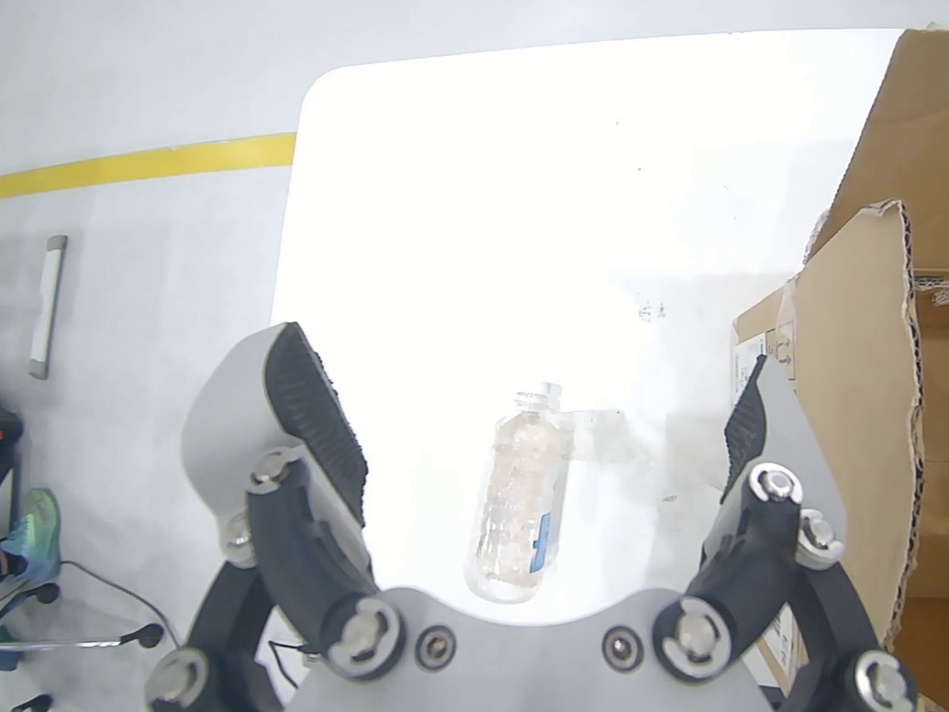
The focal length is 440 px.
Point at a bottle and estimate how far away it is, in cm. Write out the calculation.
Position in the image: (510, 538)
Edge pixels: (498, 602), (546, 383)
Span in the image = √((546 − 498)² + (602 − 383)²) = 224 px
Actual span ≈ 21.0 cm
Depth = focal length × actual span ÷ span in the image = 440 × 21.0 ÷ 224 = 41.2 cm
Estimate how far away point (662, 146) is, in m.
0.418
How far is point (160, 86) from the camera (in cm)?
135.6
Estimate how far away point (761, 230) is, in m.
0.392
